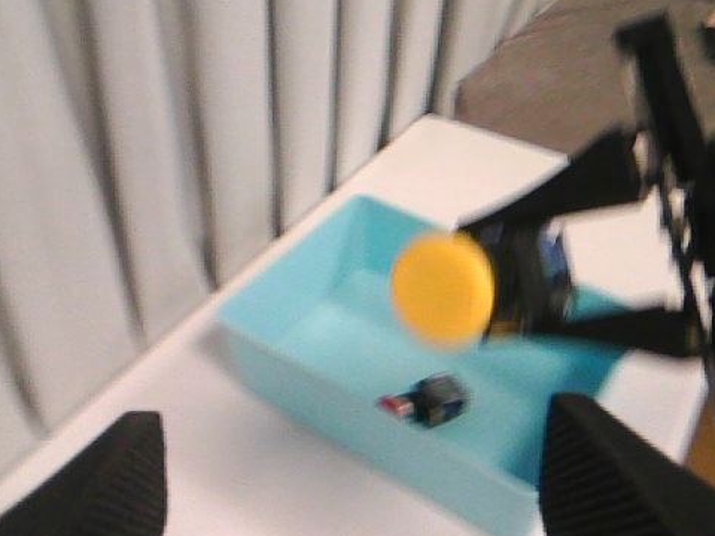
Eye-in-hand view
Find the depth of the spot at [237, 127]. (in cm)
Approx. 70.9 cm.
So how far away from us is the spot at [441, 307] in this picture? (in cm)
Approx. 23.4 cm.
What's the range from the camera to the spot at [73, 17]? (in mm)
Approx. 537 mm.
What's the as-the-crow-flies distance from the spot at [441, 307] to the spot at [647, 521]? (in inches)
Approx. 6.1 in.
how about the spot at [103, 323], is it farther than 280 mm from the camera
Yes.
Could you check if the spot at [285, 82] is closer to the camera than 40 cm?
No.
